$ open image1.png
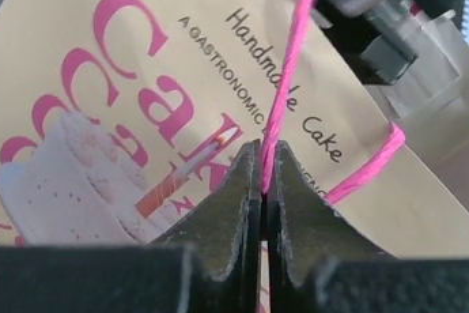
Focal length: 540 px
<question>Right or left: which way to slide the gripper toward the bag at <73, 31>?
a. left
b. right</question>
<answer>a.</answer>
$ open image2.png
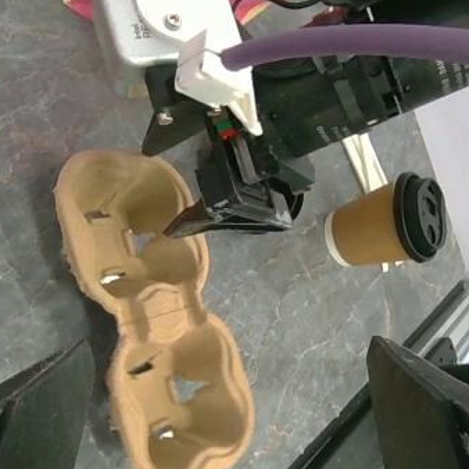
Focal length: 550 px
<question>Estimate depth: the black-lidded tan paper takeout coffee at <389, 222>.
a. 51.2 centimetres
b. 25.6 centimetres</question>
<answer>a.</answer>
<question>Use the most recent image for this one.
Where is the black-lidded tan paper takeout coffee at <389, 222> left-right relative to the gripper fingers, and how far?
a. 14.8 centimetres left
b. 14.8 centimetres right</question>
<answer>b.</answer>
